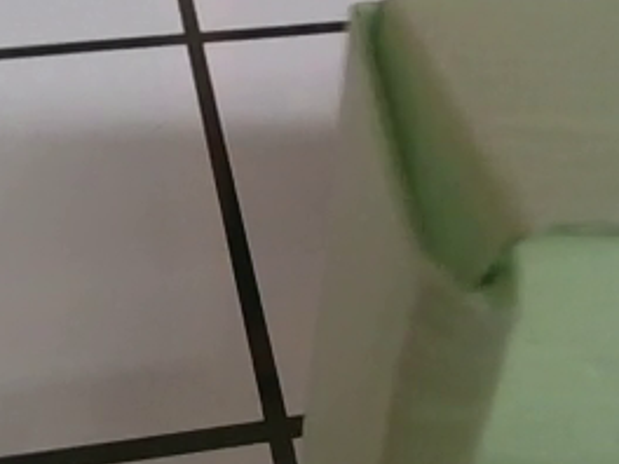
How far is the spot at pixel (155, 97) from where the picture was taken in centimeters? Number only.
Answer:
20.2
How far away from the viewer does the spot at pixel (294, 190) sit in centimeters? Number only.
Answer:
18.9
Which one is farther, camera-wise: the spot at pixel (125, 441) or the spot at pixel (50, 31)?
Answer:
spot at pixel (50, 31)
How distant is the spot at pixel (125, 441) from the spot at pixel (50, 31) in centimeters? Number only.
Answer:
10.5
